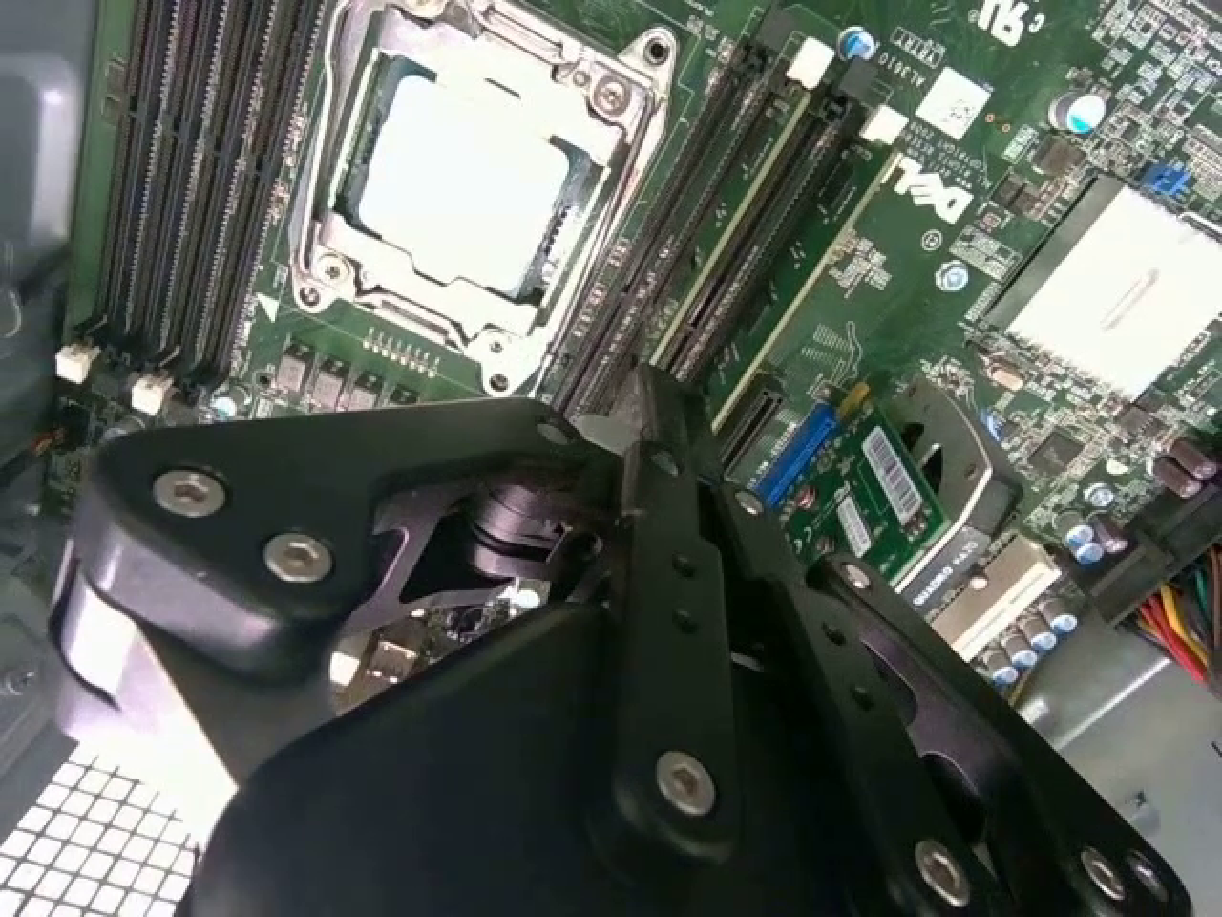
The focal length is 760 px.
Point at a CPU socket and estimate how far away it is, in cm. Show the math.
Location: (482, 148)
Endpoints: (303, 157), (620, 220)
Size in pixels = sqrt((620 - 303)^2 + (220 - 157)^2) = 323 px
True size ≈ 8.0 cm
Depth = focal length * true size / size in pixels = 760 * 8.0 / 323 = 18.8 cm
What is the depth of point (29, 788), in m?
0.19
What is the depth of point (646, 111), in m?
0.17
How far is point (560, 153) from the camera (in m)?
0.18
